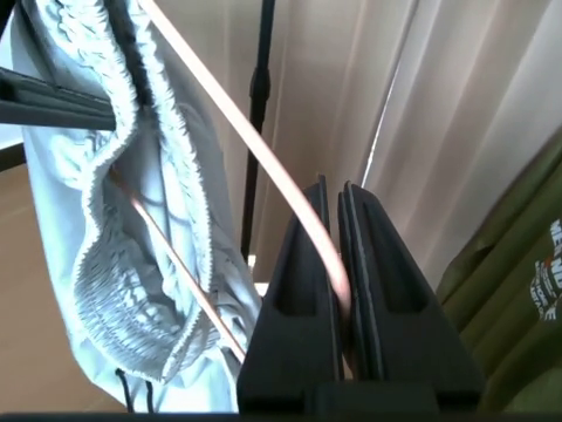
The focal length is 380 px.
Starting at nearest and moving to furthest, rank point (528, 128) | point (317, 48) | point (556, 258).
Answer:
point (556, 258)
point (528, 128)
point (317, 48)

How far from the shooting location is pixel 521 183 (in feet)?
2.038

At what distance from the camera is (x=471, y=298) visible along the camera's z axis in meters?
0.697

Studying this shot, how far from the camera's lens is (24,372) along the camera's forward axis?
1.065 meters

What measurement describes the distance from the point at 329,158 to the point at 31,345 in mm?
982

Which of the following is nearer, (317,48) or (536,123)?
(536,123)

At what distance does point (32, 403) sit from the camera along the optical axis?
3.344 feet

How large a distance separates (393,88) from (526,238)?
1.103 ft

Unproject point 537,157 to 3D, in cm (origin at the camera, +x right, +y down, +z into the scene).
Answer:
(42.3, -8.8, 60.0)

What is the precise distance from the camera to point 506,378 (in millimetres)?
459

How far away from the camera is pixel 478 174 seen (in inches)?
25.97

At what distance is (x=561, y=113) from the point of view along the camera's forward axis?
545 millimetres

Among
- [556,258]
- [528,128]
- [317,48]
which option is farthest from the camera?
[317,48]

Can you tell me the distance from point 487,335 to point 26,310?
4.087 ft

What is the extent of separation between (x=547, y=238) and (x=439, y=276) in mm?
344

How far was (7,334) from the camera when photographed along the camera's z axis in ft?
3.717

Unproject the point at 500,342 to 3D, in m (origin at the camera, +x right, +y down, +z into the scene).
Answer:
(0.311, 0.187, 0.520)

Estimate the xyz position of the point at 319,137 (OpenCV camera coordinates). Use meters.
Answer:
(0.087, -0.162, 0.851)

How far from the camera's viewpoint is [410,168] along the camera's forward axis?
0.741 m

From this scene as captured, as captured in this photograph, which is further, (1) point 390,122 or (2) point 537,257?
(1) point 390,122

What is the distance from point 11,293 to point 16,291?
0.016m

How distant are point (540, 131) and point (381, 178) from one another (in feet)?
0.987
